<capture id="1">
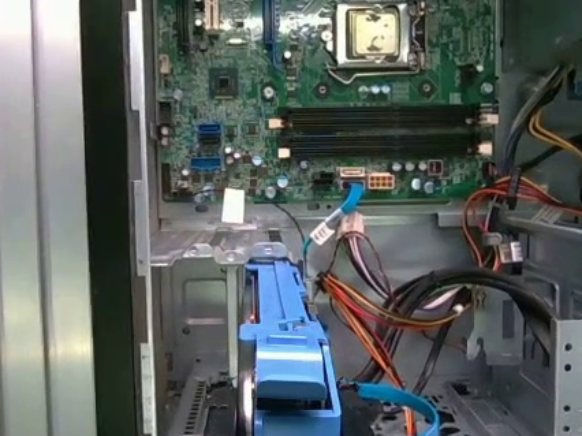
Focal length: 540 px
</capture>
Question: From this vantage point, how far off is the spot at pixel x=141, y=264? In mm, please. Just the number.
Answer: 247

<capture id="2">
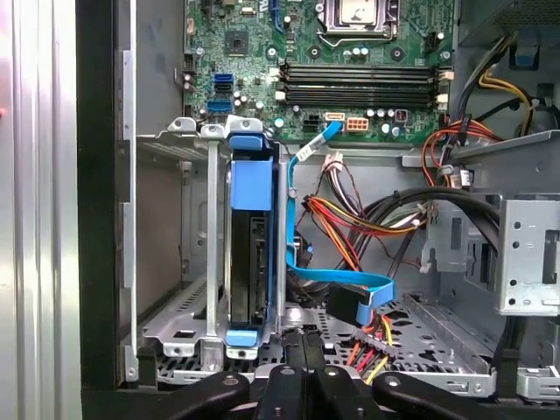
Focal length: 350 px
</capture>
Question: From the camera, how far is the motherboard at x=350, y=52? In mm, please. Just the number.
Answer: 315

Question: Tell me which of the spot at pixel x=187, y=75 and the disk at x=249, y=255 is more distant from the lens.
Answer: spot at pixel x=187, y=75

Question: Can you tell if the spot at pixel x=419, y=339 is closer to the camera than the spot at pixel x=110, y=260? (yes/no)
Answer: No.

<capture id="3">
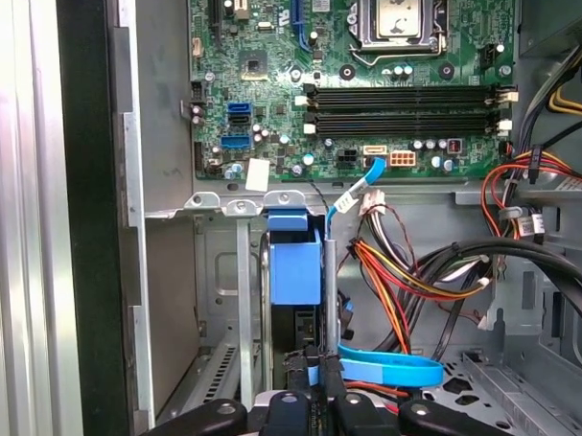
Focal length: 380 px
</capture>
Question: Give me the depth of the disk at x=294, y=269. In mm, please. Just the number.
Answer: 160

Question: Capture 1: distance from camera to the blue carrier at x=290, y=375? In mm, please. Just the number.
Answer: 127

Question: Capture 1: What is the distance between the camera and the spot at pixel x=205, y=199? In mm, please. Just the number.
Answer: 397

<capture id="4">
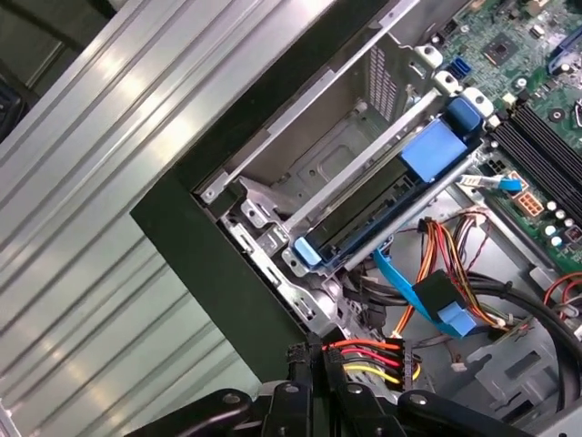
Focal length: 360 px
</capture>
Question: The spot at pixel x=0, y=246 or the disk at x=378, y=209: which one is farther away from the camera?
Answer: spot at pixel x=0, y=246

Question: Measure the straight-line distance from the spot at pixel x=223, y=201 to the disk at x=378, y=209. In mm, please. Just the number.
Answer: 83

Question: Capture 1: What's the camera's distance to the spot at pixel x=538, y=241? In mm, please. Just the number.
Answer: 347

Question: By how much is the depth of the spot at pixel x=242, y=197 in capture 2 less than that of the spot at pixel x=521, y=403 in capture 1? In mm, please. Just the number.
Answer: 194

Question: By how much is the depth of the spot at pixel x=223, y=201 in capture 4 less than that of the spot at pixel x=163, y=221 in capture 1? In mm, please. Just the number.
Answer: 206

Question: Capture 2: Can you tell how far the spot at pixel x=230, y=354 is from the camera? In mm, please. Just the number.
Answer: 190

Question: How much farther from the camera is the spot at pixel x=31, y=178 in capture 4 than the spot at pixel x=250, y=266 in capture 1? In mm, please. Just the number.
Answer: 183

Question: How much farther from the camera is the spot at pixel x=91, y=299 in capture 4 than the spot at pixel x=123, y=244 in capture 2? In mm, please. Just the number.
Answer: 231

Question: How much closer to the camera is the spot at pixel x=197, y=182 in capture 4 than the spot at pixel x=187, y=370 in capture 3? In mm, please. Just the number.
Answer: 77

